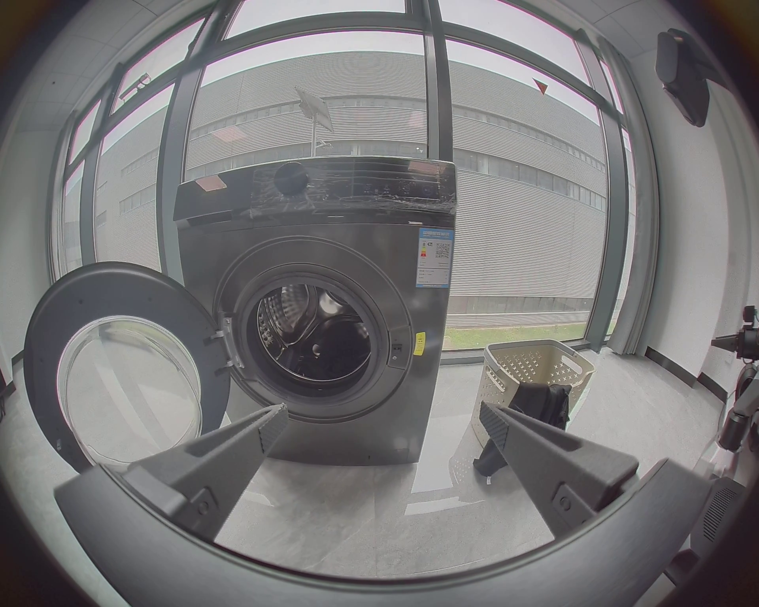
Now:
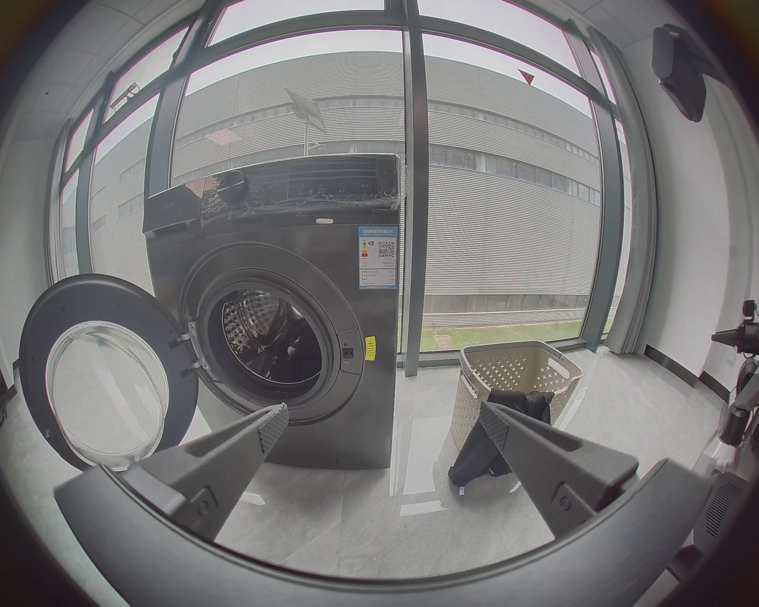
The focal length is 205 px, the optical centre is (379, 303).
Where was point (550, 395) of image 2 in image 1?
[569, 387]
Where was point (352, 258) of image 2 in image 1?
[411, 257]
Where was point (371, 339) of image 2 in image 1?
[422, 335]
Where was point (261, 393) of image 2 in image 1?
[297, 391]
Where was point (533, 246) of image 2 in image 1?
[543, 250]
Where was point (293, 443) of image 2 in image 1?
[327, 441]
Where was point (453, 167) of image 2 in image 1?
[472, 172]
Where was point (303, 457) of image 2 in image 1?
[334, 455]
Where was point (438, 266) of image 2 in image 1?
[456, 267]
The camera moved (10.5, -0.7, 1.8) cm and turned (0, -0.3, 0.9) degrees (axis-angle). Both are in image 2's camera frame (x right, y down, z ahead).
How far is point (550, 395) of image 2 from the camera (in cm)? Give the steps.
In image 1: (569, 387)
Lens distortion: too large to triangulate
Depth by eye ≈ 42.6 cm
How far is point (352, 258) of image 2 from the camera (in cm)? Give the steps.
In image 1: (411, 257)
Lens distortion: small
Without the rotation = (411, 257) rotated by (0, 0.3, -0.9) degrees = (411, 256)
Disparity in x = 411 - 352 = 59 px
Pixels from centre = 411 - 379 = 32 px
Depth = (focal length × move right - pixels from centre × move ahead) / disparity = (205 × 10.5 - 32 × 1.8) / 59 = (2152.5 - 57.6) / 59 = 2094.9 / 59 = 35.5 cm
